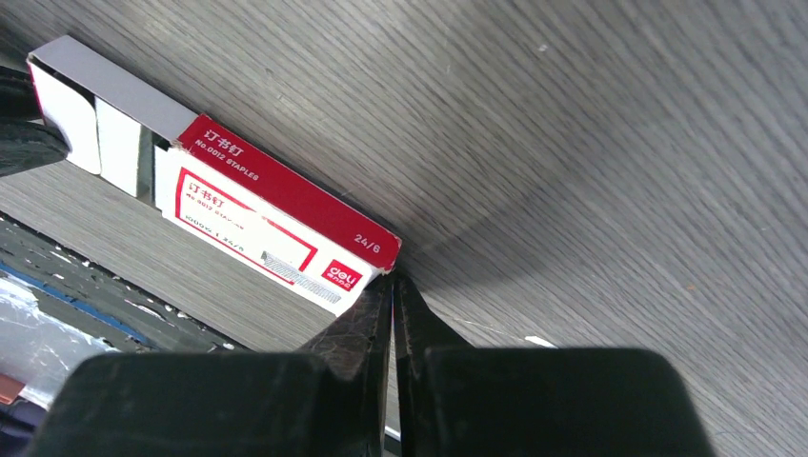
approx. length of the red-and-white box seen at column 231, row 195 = 10 centimeters
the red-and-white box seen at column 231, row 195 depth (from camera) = 11 centimeters
